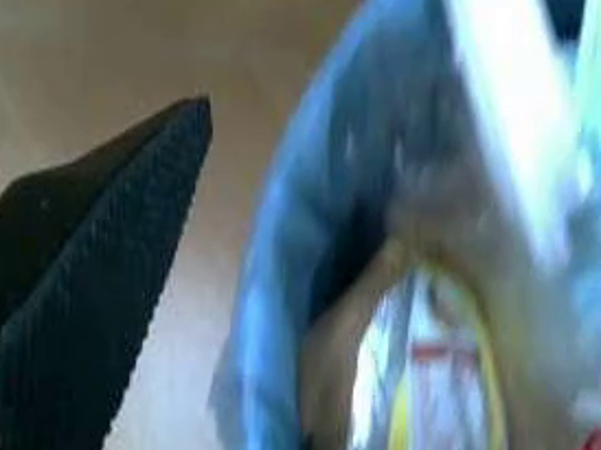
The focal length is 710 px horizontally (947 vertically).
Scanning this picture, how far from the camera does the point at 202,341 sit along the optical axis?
1.547ft

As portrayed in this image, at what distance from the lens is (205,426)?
46.1 centimetres

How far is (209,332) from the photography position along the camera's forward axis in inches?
18.61

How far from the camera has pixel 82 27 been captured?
524 millimetres

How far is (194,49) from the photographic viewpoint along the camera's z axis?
0.51 meters
